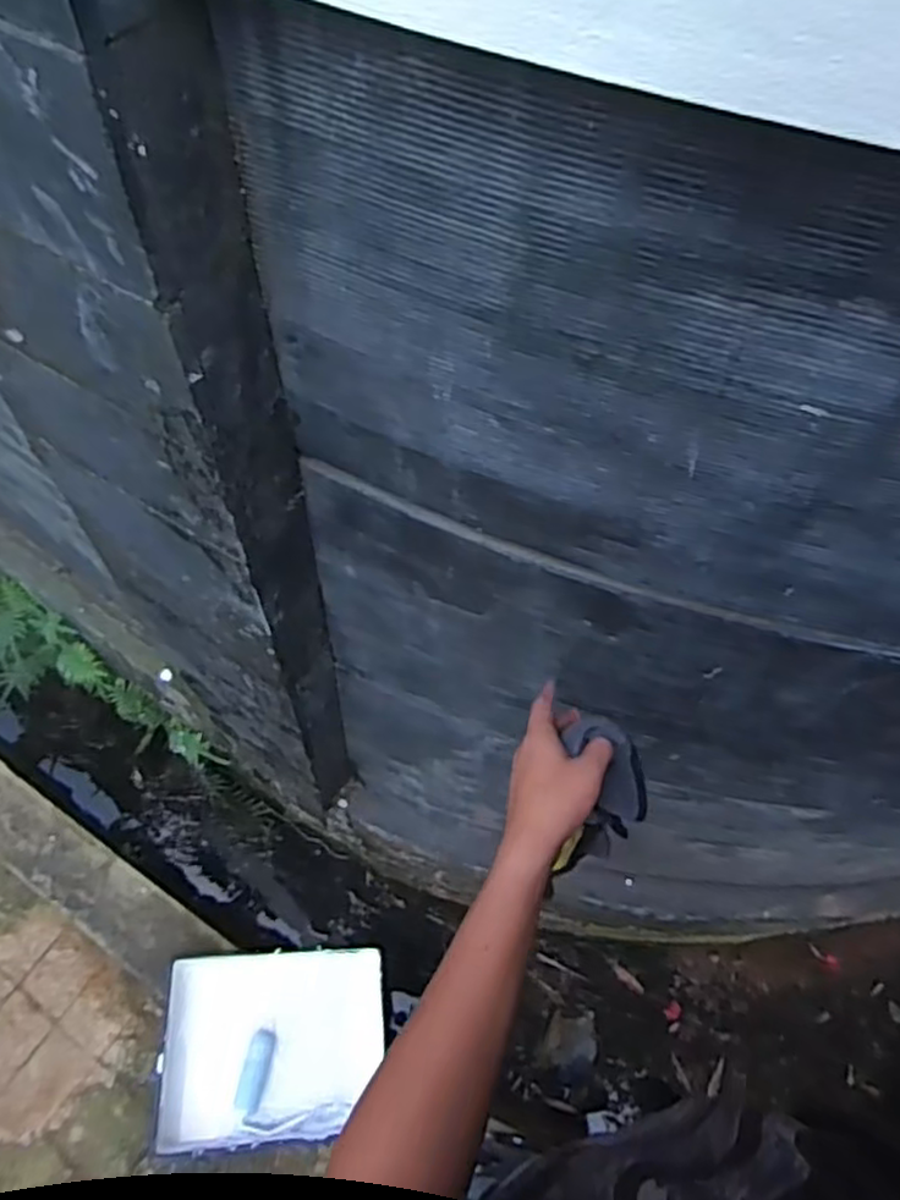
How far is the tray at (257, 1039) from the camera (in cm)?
130.7
